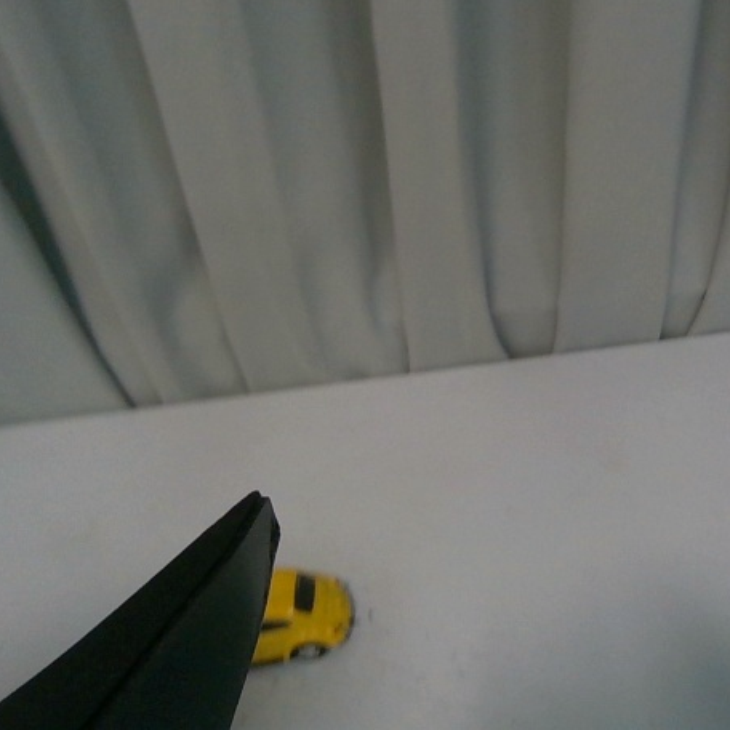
[INFO] the toy @ x=311, y=610 distance along gripper axis (cm): 15
[INFO] the toy @ x=311, y=610 offset above or below gripper aim (wrist camera) (cm): down 22
[INFO] the toy @ x=311, y=610 left-right relation to gripper: left
